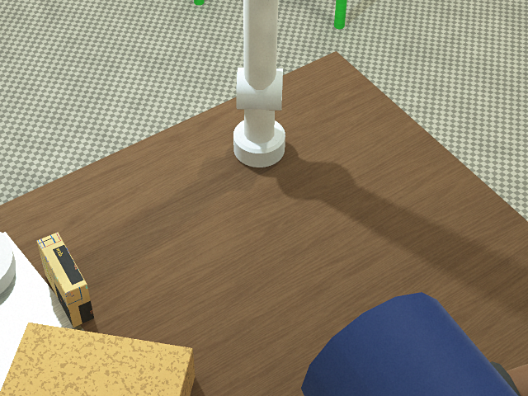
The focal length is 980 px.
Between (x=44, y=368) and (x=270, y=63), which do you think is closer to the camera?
(x=44, y=368)

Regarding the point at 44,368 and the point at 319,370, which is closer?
the point at 319,370

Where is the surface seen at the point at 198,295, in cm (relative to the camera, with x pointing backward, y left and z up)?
(-118.6, 7.9, -11.8)

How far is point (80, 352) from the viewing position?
41.76 inches

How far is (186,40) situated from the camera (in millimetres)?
2500

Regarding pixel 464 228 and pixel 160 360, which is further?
pixel 464 228

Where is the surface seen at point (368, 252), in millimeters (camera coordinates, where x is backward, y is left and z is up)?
(-1233, -131, -68)

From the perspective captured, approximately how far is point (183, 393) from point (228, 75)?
1458 millimetres

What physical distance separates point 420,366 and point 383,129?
82.5 cm

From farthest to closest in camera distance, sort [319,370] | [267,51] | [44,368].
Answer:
1. [267,51]
2. [44,368]
3. [319,370]

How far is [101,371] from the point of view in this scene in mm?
1045

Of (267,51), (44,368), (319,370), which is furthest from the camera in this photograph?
(267,51)

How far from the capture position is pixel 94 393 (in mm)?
1028

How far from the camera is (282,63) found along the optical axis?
8.017ft

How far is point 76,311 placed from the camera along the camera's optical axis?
1.133 metres

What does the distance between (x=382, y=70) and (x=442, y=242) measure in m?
1.247

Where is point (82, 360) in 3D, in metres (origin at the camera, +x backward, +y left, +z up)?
(-1.054, 0.195, -0.175)

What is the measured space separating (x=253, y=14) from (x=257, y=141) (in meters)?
0.209

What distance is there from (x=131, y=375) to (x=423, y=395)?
1.754 feet

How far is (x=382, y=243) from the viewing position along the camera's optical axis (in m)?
1.242

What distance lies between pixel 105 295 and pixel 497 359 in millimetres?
469

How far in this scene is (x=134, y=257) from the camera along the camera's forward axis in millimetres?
1223

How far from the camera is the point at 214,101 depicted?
2350 millimetres
